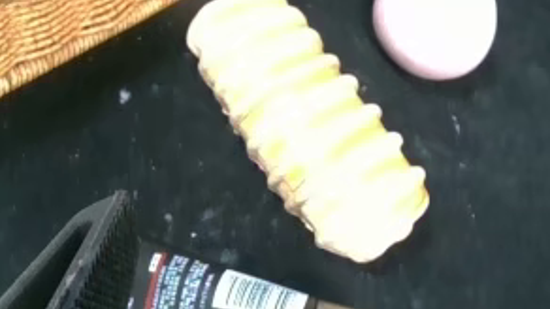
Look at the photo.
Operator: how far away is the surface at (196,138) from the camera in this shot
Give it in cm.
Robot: 30 cm.
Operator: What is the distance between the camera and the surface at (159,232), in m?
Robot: 0.28 m.
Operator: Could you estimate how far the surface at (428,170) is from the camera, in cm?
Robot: 32 cm.
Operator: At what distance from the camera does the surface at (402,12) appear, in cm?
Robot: 32 cm.
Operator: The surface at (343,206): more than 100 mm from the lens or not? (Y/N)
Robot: Y.
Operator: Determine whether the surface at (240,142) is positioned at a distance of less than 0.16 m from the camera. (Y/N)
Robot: N.
